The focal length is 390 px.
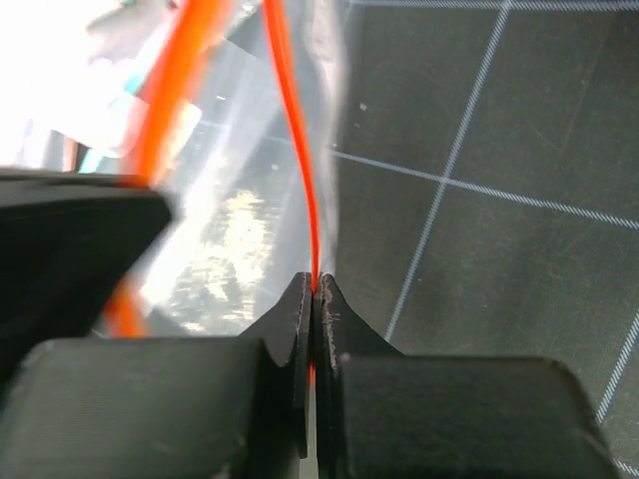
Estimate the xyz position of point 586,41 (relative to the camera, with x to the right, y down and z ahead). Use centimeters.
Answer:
(14.0, -10.4, 20.4)

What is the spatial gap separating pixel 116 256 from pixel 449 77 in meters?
0.212

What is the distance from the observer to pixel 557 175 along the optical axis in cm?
20.3

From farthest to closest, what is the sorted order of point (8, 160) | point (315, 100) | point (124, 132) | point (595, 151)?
point (8, 160) → point (124, 132) → point (315, 100) → point (595, 151)

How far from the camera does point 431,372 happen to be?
33mm

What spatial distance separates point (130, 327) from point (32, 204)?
0.057 metres

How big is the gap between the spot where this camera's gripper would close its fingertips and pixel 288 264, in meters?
0.129

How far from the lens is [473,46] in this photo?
0.232 meters

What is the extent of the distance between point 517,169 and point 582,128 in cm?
3.6

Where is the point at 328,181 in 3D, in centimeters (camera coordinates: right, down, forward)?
(0.5, -4.0, 26.8)

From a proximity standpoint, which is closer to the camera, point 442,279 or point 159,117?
point 159,117

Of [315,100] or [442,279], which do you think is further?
[315,100]

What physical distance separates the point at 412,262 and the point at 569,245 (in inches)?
3.20

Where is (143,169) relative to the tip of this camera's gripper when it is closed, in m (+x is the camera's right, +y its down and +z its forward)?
(-0.054, -0.040, -0.025)

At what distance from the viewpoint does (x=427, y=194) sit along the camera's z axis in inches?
9.25

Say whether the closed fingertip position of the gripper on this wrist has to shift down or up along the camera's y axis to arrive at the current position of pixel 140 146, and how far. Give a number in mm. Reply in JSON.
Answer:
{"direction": "up", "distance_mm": 47}

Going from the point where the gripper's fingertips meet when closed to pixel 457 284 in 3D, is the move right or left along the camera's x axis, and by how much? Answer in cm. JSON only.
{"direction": "right", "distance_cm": 8.0}

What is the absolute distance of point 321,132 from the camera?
0.276m

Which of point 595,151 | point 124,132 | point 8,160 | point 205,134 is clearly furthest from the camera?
point 8,160

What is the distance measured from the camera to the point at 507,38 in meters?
0.223

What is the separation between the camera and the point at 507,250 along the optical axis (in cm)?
21.1

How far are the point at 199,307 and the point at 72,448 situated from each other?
29.5 cm

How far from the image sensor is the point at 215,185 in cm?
31.7

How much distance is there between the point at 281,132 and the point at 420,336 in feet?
0.574

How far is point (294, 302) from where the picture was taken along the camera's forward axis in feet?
0.356

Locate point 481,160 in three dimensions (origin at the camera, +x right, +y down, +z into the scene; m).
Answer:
(0.092, -0.045, 0.222)
